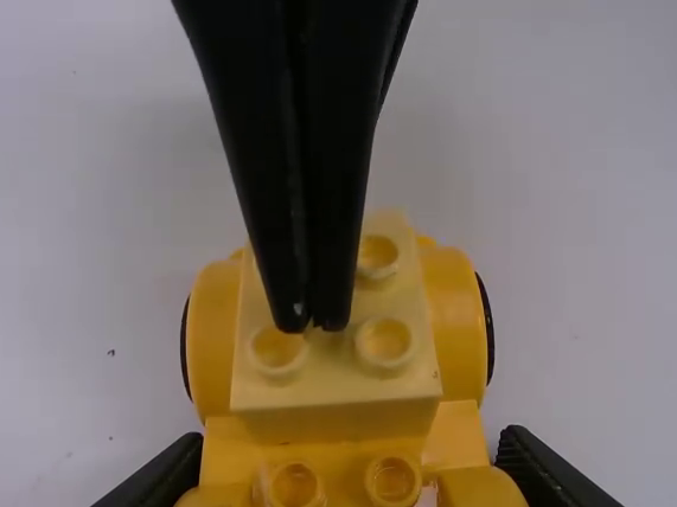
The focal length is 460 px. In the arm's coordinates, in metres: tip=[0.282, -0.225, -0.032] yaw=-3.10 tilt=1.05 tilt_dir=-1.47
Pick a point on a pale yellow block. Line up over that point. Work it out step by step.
Pale yellow block: pixel (334, 396)
Going straight down, the gripper lands at: (354, 456)
Gap right in the picture ≈ -0.001 m
Gap up in the picture ≈ 0.002 m
Picture right, in the arm's axes = (cos(yaw), sin(yaw)) = (cos(-3.10), sin(-3.10)) = (-0.999, -0.042)
Picture up, in the arm's axes = (-sin(yaw), cos(yaw)) = (0.042, -0.999)
Move = gap right × picture right + gap up × picture up = -0.001 × (-0.999, -0.042) + 0.002 × (0.042, -0.999) = (0.001, -0.002) m
New position = tip + move = (0.282, -0.225) + (0.001, -0.002) = (0.283, -0.227) m
Distance to move = √(0.001² + (-0.002)²) = 0.002 m
Lined up already (within 0.02 m)? 0.002 < 0.02, so yes
